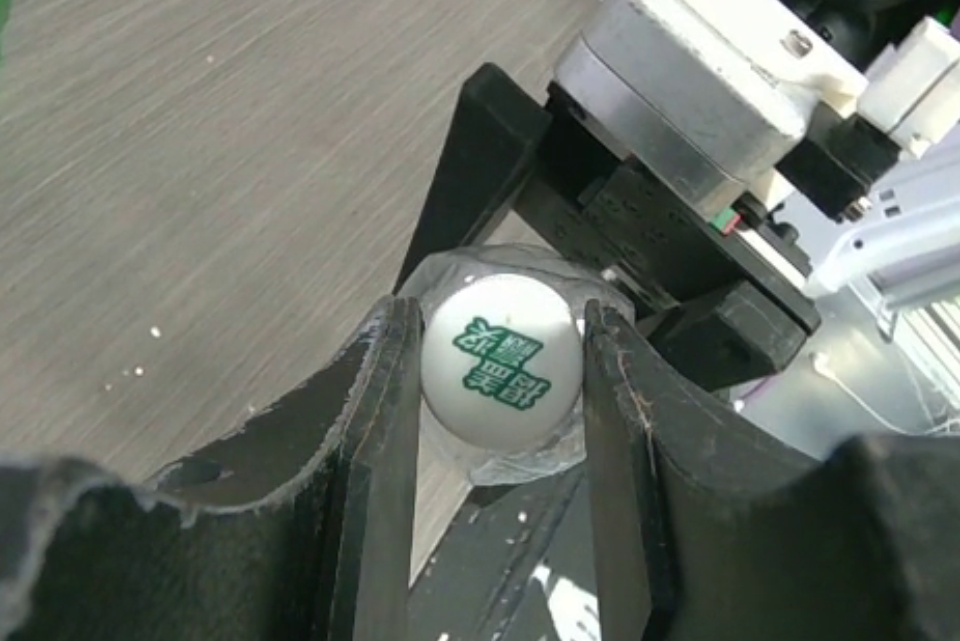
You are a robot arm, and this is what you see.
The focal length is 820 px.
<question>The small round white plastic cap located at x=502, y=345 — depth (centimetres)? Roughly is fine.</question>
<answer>13</answer>
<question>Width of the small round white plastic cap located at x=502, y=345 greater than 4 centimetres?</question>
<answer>No.</answer>
